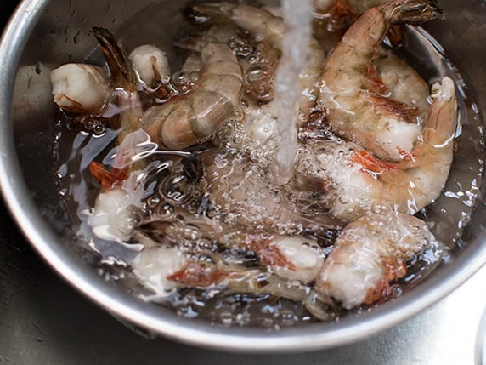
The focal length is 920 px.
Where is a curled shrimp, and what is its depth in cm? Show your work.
Location: (355, 80)
Edge pixels: (364, 146), (381, 5)
Size in pixels = sqrt((381 - 364)^2 + (146 - 5)^2) = 142 px
Actual size: about 7.0 cm
Distance from the camera = focal length * actual size / size in pixels = 920 * 7.0 / 142 = 45.4 cm
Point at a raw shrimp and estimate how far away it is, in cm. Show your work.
Location: (213, 277)
Edge pixels: (133, 264), (329, 303)
Size in pixels = sqrt((329 - 133)^2 + (303 - 264)^2) = 200 px
Actual size: about 8.8 cm
Distance from the camera = focal length * actual size / size in pixels = 920 * 8.8 / 200 = 40.5 cm
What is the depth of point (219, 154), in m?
0.444
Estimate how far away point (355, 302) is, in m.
0.394
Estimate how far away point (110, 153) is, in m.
0.445
